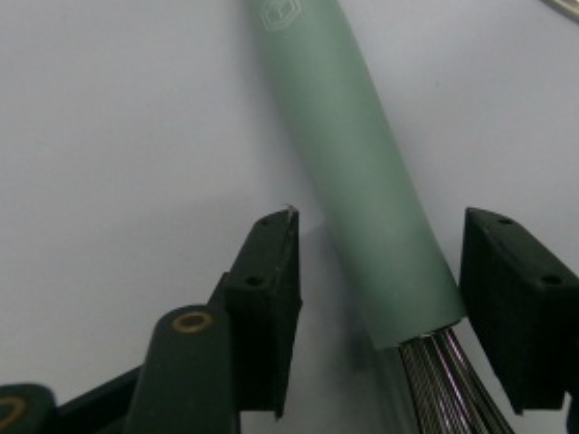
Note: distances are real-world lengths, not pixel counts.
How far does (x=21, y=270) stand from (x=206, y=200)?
0.052 meters

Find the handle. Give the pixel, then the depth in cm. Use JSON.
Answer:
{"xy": [351, 148], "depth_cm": 10.7}

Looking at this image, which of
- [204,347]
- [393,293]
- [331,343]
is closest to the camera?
[204,347]

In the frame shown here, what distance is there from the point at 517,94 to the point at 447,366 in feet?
0.305

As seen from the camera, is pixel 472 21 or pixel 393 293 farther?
pixel 472 21

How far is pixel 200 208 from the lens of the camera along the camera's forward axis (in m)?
0.129

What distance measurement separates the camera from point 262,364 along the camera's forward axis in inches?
2.88

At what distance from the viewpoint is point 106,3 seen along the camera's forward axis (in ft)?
0.469

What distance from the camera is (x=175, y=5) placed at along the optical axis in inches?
5.60

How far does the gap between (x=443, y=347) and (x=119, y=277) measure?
8.7cm

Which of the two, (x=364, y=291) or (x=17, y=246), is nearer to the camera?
(x=364, y=291)

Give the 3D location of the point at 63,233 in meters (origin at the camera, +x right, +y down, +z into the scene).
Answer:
(-0.061, 0.005, 0.129)

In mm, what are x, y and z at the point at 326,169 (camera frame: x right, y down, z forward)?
(9, -12, 109)

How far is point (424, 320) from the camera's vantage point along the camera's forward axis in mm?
83

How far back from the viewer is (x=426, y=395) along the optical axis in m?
0.081

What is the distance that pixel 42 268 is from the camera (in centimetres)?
12.7

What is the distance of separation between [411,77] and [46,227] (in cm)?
11.3

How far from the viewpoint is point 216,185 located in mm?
130
